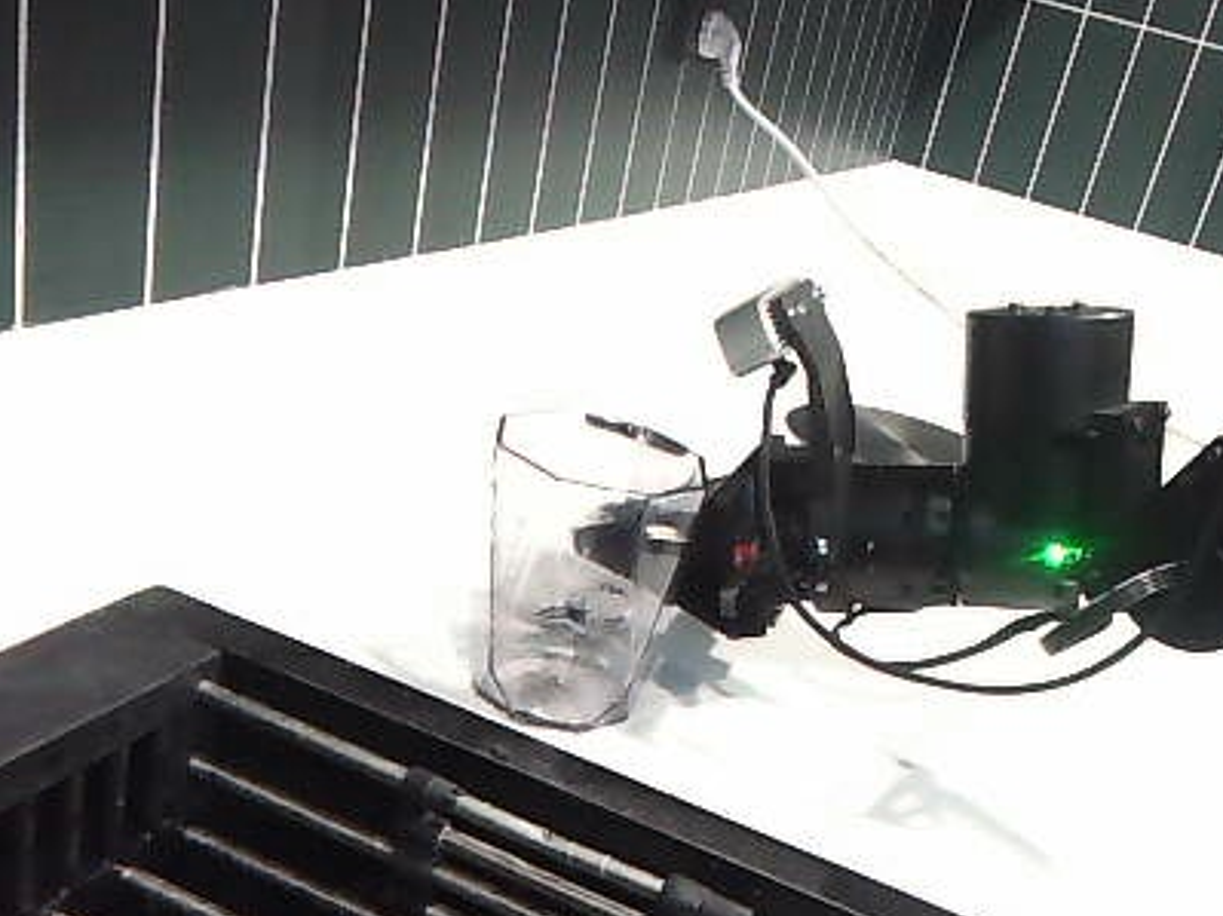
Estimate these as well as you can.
(1) Find the mug and give the pixel.
Solution: (580, 571)
(2) At which pixel can you see the white speckled counter, and how far away, in cm?
Solution: (179, 485), 63 cm
